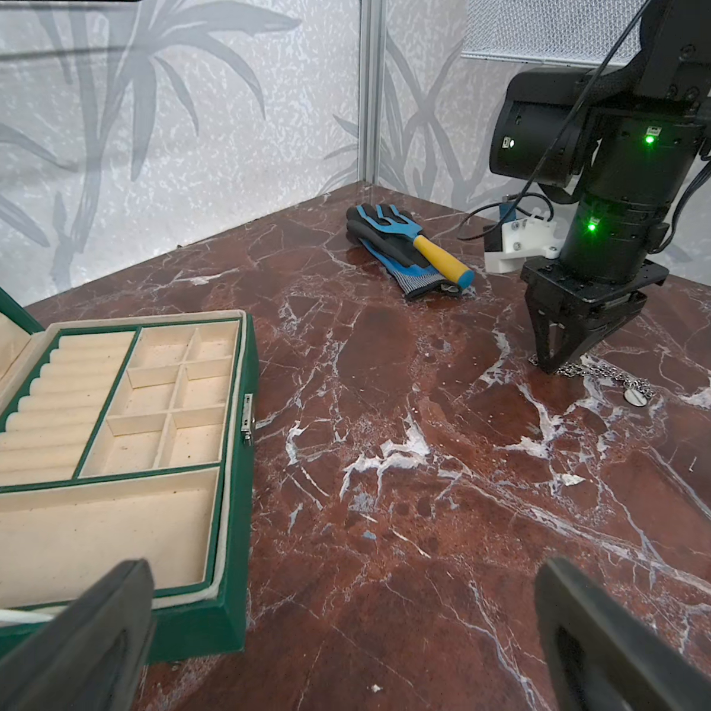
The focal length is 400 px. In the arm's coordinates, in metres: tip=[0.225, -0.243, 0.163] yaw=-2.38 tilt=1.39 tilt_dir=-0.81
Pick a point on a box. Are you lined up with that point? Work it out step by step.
Box: at (87, 463)
Going straight down, the gripper lands: below the picture
Gap right in the picture: about -0.152 m
Gap up in the picture: about 0.109 m
Picture right, in the arm's axes = (cos(yaw), sin(yaw)) = (cos(-2.38), sin(-2.38)) = (-0.724, -0.690)
Picture up, in the arm's axes = (-sin(yaw), cos(yaw)) = (0.690, -0.724)
Move = gap right * picture right + gap up * picture up = -0.152 * (-0.724, -0.690) + 0.109 * (0.690, -0.724) = (0.185, 0.026) m
Target = tip + move = (0.225, -0.243) + (0.185, 0.026) = (0.410, -0.217) m
Distance to move = sqrt(0.185^2 + 0.026^2) = 0.187 m
Lined up (within 0.02 m)? 0.187 >= 0.02, so no
